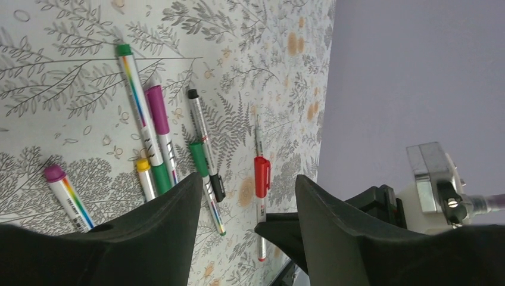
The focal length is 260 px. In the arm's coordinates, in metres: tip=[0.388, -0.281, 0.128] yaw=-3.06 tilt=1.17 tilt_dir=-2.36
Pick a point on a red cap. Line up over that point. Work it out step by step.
Red cap: at (262, 177)
Spot straight below the gripper: (124, 151)
Gap right in the picture ≈ 0.070 m
Gap up in the picture ≈ -0.028 m
Picture right, in the arm's axes = (cos(yaw), sin(yaw)) = (cos(-3.06), sin(-3.06)) = (-0.997, -0.082)
Picture up, in the arm's axes = (-sin(yaw), cos(yaw)) = (0.082, -0.997)
Move = gap right * picture right + gap up * picture up = 0.070 * (-0.997, -0.082) + (-0.028) * (0.082, -0.997) = (-0.072, 0.022) m
Goal = tip + move = (0.388, -0.281) + (-0.072, 0.022) = (0.316, -0.259) m
Length of the move = sqrt((-0.072)^2 + 0.022^2) = 0.075 m
Lined up before moving (within 0.02 m)? 0.075 >= 0.02, so no
